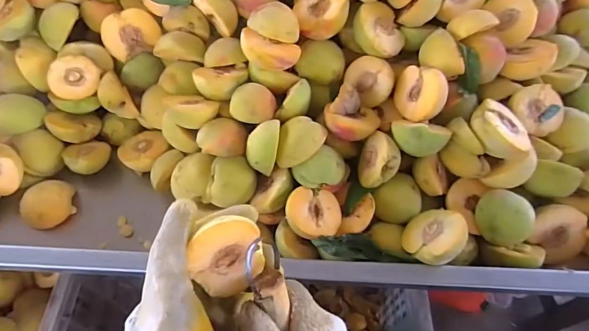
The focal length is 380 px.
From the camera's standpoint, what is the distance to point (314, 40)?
0.44m

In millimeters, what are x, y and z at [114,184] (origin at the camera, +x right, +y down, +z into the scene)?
(-250, 26, 532)

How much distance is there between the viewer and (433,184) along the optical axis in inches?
16.46

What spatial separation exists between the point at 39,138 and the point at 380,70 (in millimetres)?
421

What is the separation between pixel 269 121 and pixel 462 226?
0.724 ft

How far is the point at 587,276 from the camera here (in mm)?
365

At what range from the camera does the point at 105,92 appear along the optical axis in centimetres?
47.6

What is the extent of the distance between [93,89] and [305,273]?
348 millimetres

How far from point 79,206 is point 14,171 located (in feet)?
0.30

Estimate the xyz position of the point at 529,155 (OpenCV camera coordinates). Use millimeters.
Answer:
(239, -10, 390)

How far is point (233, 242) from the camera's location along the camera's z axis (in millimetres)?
274

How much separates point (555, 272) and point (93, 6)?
24.08 inches

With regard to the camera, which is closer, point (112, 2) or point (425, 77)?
point (425, 77)

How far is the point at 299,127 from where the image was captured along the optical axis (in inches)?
15.83

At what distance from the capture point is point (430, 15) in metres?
0.44

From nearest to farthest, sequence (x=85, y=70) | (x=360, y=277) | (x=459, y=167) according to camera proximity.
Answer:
(x=360, y=277) → (x=459, y=167) → (x=85, y=70)

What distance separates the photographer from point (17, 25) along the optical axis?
47.6 centimetres

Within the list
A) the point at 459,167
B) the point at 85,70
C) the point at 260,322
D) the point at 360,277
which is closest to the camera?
the point at 260,322

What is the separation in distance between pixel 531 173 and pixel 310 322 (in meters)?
0.29

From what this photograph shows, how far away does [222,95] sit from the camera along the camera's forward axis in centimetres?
43.5

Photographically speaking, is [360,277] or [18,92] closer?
[360,277]

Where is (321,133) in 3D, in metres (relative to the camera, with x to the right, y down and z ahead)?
(0.029, -0.033, 0.404)

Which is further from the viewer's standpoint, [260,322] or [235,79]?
[235,79]
